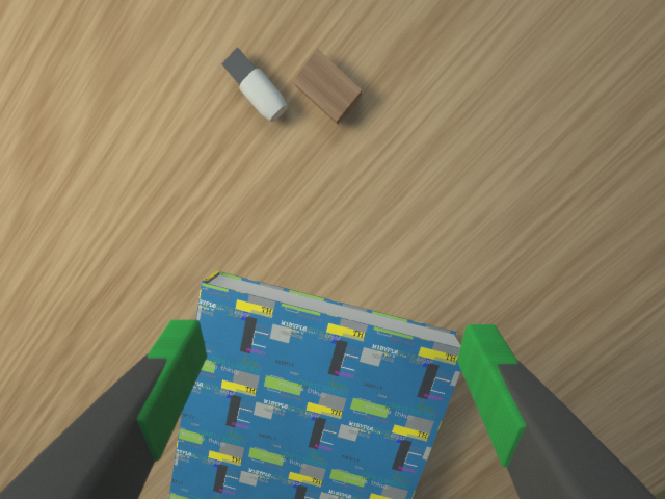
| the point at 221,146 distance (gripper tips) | 0.152 m |
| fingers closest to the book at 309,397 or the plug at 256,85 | the book |
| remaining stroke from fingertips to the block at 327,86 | 0.117 m |
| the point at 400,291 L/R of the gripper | right |
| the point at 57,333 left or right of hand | left |
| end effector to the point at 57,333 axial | 0.101 m |
